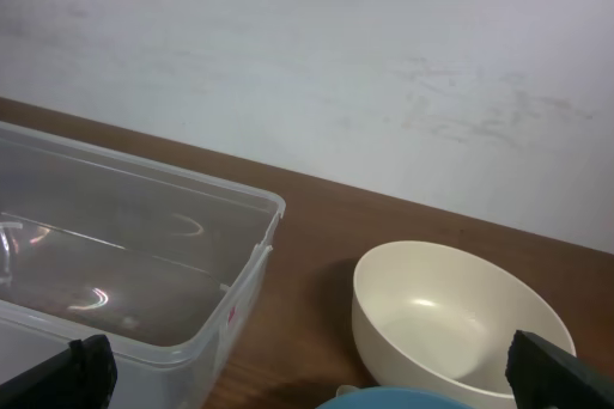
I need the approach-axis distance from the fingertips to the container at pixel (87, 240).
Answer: 10.7 inches
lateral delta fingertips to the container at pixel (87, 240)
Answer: 8.6 inches to the left
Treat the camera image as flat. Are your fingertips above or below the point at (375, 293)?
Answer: below
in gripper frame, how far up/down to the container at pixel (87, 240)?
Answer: 4.6 inches down
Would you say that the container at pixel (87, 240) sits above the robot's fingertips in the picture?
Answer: yes
